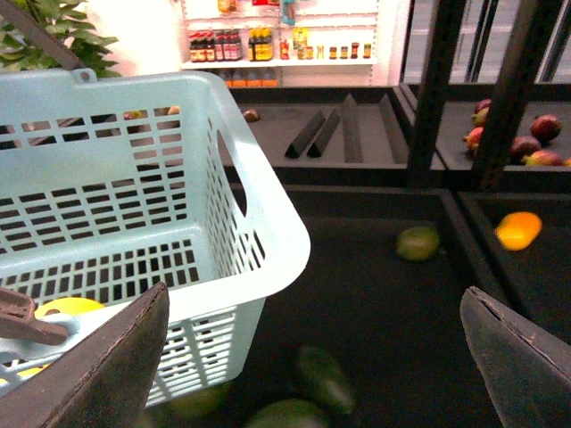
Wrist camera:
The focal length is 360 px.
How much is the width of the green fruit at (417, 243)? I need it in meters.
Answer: 0.085 m
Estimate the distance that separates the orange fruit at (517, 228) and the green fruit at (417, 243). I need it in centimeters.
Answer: 22.4 cm
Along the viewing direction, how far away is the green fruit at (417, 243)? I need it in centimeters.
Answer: 69.8 cm
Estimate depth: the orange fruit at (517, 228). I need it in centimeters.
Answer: 72.9 cm
